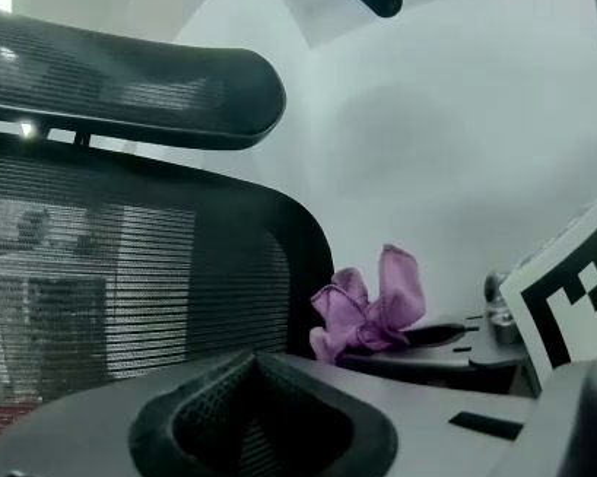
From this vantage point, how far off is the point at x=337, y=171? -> 362 millimeters
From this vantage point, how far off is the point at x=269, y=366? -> 88 millimeters
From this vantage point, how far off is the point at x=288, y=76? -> 359 millimeters
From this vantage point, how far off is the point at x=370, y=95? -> 353 millimeters
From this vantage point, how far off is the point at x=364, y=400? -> 64 millimeters
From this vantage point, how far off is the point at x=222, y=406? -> 71 millimeters
